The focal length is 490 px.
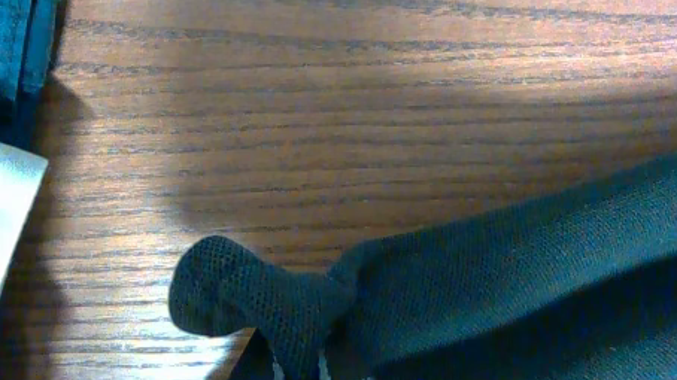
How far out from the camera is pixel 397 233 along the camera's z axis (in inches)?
6.12

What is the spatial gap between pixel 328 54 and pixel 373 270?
6.7 centimetres

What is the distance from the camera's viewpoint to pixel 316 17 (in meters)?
0.15

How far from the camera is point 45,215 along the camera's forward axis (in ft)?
0.47

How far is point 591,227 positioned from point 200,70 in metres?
0.12

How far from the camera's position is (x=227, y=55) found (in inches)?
5.75

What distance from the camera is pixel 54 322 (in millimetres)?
148

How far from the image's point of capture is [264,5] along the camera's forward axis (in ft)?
0.48

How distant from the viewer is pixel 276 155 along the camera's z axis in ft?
0.49

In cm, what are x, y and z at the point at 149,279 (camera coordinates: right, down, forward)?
(-6.0, 2.8, 15.0)

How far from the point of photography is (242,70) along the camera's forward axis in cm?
14.7

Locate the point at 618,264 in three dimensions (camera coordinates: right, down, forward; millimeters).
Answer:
(82, 22, 149)

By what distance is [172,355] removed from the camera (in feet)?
0.50

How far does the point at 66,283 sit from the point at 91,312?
0.01 metres

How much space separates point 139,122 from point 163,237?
0.120ft

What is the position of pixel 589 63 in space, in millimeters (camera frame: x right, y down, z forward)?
(79, -40, 156)

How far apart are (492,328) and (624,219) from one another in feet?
0.16

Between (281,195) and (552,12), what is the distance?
0.337ft
